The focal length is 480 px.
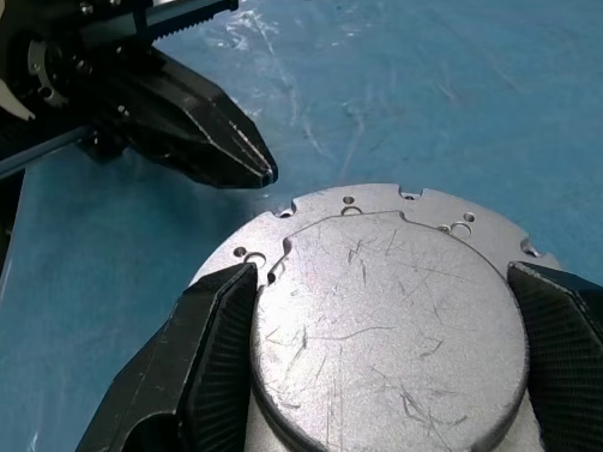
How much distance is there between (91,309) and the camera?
0.17 meters

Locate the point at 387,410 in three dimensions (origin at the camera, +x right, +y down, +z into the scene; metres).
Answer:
(0.014, 0.031, 0.078)

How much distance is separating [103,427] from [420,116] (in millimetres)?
196

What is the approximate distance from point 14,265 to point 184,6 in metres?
0.12

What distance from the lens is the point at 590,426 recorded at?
0.07 metres

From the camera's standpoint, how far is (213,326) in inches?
3.01

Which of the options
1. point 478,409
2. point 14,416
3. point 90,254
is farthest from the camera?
point 90,254

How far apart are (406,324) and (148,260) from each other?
0.12 metres

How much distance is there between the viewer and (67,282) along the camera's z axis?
0.18 meters

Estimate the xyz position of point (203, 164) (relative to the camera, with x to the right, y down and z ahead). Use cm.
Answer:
(-2.8, -1.7, 13.7)

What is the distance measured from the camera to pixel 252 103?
24.1 centimetres

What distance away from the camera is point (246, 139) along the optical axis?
0.14 metres

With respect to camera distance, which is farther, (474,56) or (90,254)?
(474,56)

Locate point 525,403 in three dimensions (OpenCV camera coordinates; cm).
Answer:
(4.1, 3.2, 8.3)

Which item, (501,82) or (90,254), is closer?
(90,254)

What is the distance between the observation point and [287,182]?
197mm

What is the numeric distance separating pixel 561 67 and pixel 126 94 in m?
0.21

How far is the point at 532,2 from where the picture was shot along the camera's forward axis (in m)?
0.29

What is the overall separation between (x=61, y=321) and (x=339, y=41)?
8.20 inches

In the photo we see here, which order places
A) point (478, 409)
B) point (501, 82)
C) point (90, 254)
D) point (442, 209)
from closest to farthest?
point (478, 409) → point (442, 209) → point (90, 254) → point (501, 82)

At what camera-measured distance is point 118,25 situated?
15.6 centimetres

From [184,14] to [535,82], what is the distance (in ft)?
0.56

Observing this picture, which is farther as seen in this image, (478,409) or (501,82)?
(501,82)
